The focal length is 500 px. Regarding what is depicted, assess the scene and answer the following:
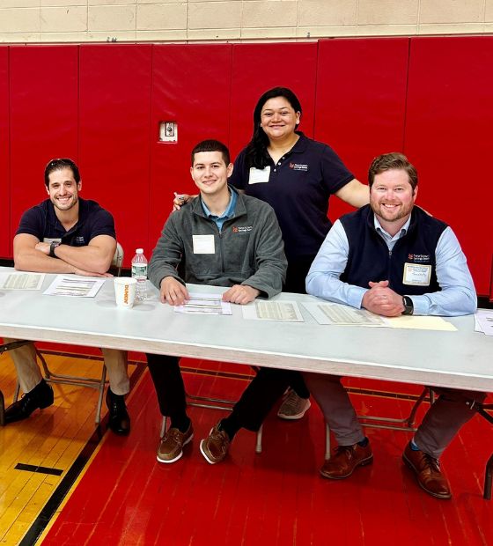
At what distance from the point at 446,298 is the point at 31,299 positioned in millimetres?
1523

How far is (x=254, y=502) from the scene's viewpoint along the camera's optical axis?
5.97 feet

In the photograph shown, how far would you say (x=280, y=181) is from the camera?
2387 millimetres

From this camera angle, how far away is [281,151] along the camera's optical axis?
243 centimetres

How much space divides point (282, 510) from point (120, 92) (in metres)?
4.08

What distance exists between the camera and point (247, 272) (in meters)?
2.20

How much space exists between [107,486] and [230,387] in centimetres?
99

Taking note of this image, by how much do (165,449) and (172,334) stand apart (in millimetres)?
770

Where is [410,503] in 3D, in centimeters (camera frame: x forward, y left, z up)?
(184, -61, -86)

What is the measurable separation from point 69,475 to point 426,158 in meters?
3.69

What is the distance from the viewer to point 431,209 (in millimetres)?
4352

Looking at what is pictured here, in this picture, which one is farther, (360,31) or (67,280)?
(360,31)

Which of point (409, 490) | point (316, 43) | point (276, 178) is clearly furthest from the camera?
point (316, 43)

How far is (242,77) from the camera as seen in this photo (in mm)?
4441

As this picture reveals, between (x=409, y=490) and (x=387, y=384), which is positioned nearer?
(x=409, y=490)

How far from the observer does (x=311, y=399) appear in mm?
2643

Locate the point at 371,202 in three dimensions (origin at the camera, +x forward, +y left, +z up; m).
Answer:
(1.99, -0.50, 0.28)

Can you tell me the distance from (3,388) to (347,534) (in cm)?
189

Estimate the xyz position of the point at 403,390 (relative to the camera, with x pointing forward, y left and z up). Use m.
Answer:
(2.74, -0.87, -0.65)

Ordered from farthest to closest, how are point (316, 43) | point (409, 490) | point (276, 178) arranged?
point (316, 43)
point (276, 178)
point (409, 490)

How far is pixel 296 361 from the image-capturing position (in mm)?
1357

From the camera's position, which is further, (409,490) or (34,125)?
(34,125)

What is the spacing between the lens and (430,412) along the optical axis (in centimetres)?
192
